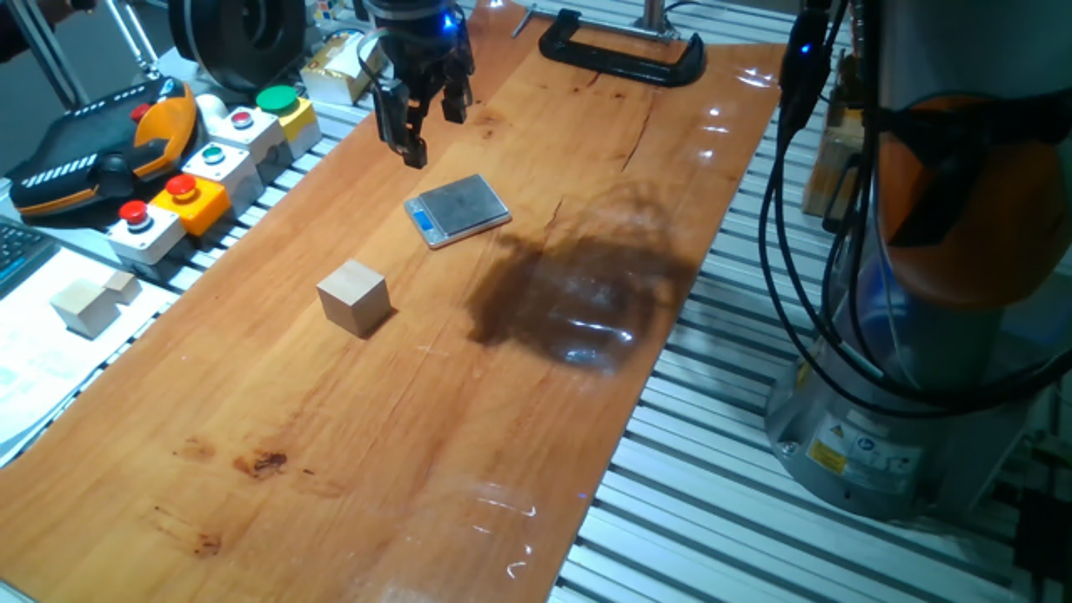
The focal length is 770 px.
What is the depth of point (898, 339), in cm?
66.7
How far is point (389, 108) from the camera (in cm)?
74.1
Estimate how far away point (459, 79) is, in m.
0.816
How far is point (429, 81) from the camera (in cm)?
76.3
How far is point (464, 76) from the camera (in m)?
0.843
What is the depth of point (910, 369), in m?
0.660
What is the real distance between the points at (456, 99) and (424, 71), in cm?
9.1
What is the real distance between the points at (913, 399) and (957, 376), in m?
0.040
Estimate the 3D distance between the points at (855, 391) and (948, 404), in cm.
7.5
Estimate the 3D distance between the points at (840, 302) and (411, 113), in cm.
45.3
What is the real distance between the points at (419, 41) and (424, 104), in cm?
7.0
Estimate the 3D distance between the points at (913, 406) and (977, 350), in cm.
6.9
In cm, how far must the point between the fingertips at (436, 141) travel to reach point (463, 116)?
4.5
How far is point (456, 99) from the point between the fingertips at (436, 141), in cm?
5.2
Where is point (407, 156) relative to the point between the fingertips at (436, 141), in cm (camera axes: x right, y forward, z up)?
-2.3, -4.7, -2.5
